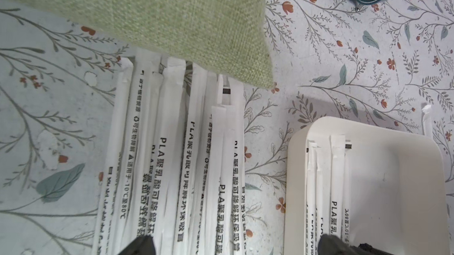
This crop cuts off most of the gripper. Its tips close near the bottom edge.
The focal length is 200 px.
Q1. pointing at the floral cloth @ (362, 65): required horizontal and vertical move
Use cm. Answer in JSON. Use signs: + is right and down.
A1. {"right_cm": 15.3, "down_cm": -4.5}

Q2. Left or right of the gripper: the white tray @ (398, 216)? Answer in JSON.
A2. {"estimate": "right"}

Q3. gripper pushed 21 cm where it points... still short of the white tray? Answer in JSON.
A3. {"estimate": false}

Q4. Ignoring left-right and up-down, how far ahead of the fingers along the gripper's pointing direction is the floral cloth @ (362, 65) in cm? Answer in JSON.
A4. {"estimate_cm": 20.1}

